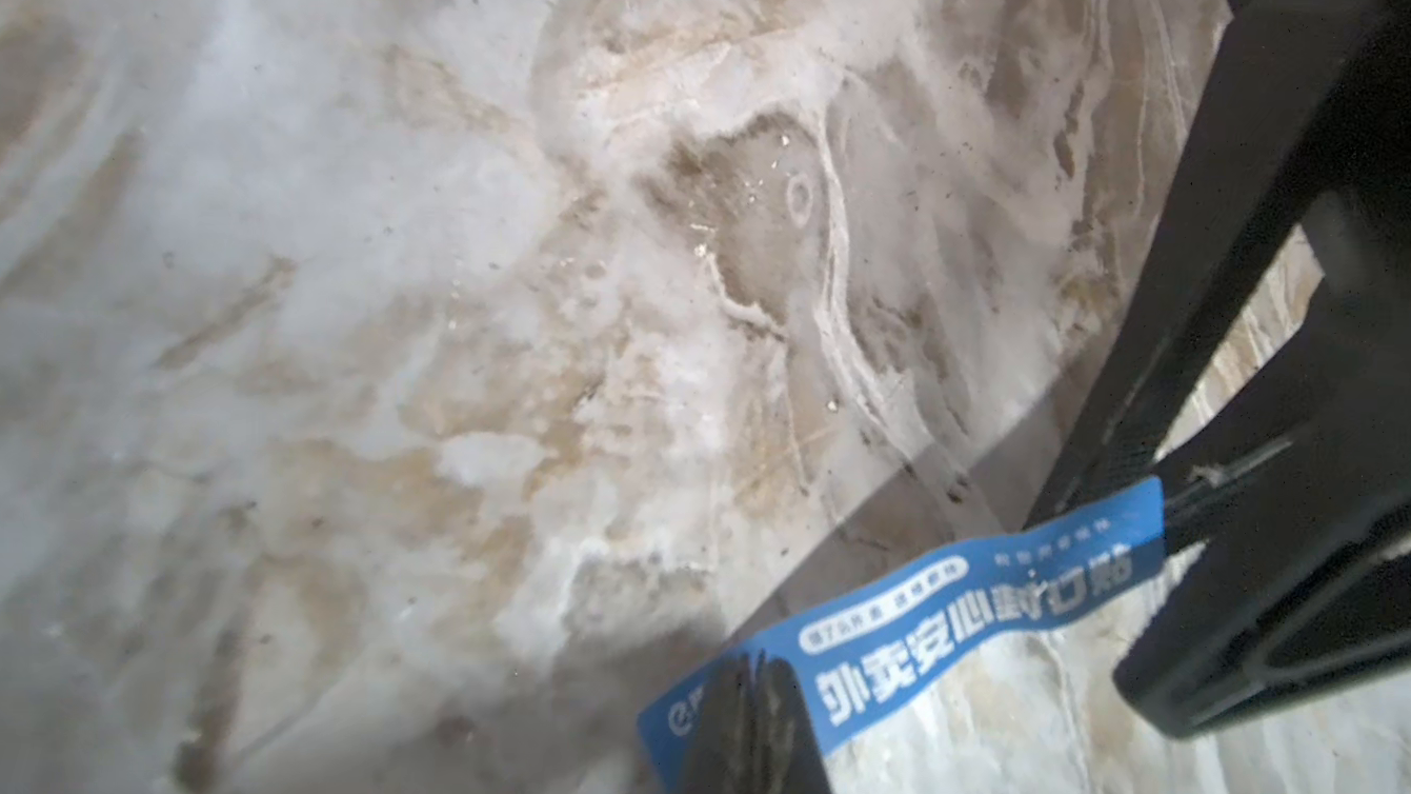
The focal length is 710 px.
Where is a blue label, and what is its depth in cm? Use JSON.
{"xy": [866, 648], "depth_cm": 9.9}
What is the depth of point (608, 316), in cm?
10.8
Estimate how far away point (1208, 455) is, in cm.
11.5
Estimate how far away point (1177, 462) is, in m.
0.115
